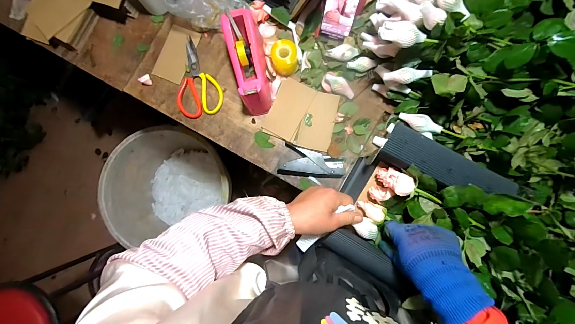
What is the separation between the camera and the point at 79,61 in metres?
0.663

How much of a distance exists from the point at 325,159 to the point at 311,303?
0.365 meters

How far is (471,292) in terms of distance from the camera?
0.308 metres

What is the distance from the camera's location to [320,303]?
0.261 meters

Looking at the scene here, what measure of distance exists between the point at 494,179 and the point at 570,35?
239mm

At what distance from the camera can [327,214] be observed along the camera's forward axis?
1.288 feet

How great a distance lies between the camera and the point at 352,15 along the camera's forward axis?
1.887ft

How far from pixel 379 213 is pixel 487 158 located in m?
0.273

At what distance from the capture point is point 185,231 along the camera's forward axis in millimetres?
341

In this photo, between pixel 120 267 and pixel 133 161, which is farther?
pixel 133 161

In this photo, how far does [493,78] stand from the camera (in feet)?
1.524

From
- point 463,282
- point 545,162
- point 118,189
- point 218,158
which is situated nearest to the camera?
point 463,282

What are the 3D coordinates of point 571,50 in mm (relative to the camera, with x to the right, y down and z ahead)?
(429, -169, 380)

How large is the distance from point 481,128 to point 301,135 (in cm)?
38.1

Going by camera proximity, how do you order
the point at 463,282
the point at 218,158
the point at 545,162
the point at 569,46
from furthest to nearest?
the point at 218,158 > the point at 545,162 > the point at 569,46 > the point at 463,282

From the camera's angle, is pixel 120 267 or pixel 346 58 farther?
pixel 346 58

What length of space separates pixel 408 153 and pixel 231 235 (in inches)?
11.94

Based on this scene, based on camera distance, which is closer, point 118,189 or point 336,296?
point 336,296

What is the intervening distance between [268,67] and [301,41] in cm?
10.2

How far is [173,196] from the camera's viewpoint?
129.0cm

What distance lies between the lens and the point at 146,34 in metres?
0.658

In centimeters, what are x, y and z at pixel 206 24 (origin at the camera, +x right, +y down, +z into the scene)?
(-20.2, -34.5, 63.0)

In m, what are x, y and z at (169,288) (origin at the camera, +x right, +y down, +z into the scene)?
(-0.137, 0.147, 0.293)
